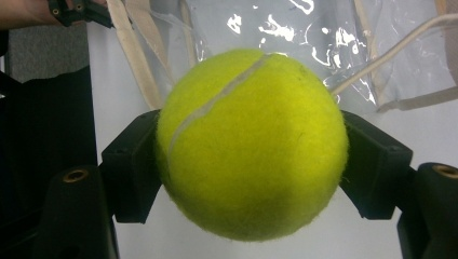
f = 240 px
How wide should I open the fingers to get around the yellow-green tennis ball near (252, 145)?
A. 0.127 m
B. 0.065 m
B

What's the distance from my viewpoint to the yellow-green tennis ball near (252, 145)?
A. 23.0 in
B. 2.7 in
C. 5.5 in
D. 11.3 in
B

